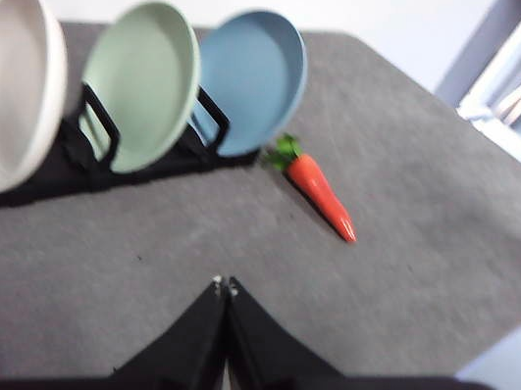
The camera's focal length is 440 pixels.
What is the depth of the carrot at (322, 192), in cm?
61.9
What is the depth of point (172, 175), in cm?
56.6
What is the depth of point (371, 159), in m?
0.746
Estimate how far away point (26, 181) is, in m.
0.468
